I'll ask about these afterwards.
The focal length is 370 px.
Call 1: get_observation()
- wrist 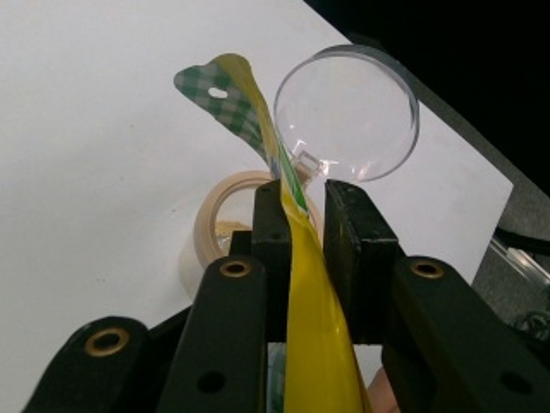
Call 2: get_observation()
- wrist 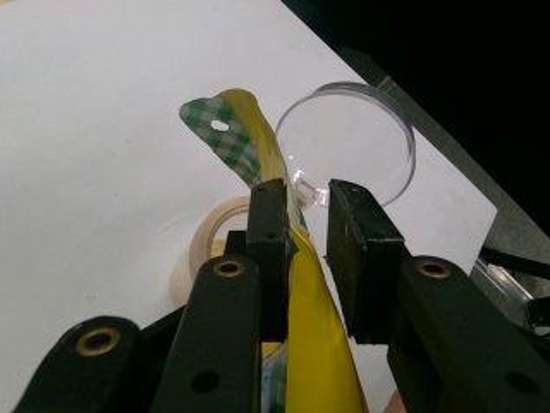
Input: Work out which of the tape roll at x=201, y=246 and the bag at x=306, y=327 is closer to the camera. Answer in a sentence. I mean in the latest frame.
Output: Comparing the tape roll at x=201, y=246 with the bag at x=306, y=327, the nearer to the camera is the bag.
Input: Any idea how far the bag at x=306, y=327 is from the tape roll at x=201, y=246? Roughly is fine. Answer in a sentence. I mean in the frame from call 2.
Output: The distance from the bag at x=306, y=327 to the tape roll at x=201, y=246 is 14cm.
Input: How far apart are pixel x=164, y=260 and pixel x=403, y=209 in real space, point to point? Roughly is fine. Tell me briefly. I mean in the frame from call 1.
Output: Taking depth into account, pixel x=164, y=260 and pixel x=403, y=209 are 24cm apart.
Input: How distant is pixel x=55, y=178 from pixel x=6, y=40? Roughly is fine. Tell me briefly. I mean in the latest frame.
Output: The distance of pixel x=6, y=40 from pixel x=55, y=178 is about 13cm.
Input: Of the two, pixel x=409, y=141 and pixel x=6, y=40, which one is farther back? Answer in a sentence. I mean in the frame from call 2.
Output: Comparing pixel x=409, y=141 with pixel x=6, y=40, the object at greater depth is pixel x=6, y=40.
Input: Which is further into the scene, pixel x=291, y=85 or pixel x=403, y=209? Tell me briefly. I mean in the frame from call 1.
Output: For pixel x=291, y=85 versus pixel x=403, y=209, the deeper object is pixel x=403, y=209.
